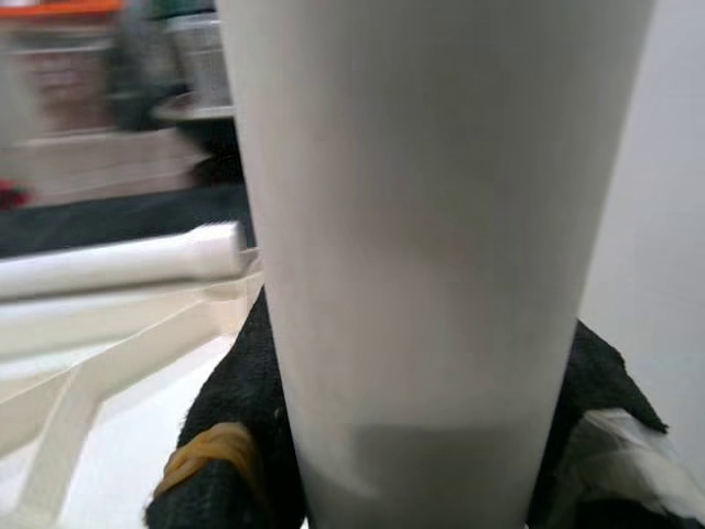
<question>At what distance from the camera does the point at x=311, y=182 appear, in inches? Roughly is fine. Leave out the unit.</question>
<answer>2</answer>
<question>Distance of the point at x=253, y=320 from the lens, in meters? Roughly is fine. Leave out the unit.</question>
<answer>0.07</answer>
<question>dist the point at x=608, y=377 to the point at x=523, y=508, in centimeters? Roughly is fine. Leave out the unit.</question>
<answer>2</answer>
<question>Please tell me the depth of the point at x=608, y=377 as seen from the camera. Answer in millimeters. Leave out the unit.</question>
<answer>63</answer>
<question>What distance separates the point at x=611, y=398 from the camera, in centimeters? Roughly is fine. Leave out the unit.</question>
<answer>6</answer>
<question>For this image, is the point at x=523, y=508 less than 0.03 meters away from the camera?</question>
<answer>nope</answer>
